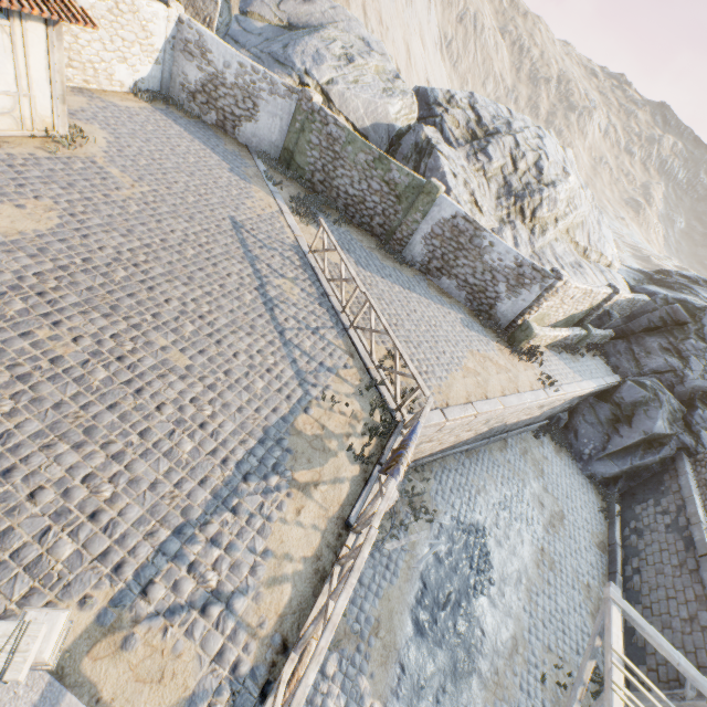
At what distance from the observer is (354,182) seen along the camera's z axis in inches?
591

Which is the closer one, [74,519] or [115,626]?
[115,626]

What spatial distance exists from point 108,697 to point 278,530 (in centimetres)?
260

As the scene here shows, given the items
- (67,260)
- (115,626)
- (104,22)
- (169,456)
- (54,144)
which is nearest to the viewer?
(115,626)

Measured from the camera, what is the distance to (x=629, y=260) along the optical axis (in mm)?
72312

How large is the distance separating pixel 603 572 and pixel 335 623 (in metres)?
14.2

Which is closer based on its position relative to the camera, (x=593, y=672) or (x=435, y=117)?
(x=593, y=672)

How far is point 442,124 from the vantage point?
19.0m

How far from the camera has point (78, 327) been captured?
6.61 metres

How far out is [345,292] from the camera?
11.7m

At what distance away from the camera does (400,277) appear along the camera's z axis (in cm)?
1432

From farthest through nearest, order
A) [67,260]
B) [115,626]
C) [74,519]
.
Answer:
[67,260] → [74,519] → [115,626]

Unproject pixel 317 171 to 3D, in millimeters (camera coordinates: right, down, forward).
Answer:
(-1569, -7940, 15445)

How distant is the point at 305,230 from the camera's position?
13258 millimetres

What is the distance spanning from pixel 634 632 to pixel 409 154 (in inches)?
777

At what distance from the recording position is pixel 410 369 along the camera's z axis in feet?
27.8

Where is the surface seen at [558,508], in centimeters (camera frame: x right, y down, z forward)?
(847, 642, 1462)

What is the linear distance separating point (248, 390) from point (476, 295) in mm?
11173

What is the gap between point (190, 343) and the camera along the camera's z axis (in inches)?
297

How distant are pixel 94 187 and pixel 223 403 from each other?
7331 millimetres

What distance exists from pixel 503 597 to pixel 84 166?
17.4 m

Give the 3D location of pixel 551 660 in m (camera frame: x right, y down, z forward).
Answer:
(5.70, 8.81, 10.16)

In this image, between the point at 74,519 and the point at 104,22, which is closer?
the point at 74,519
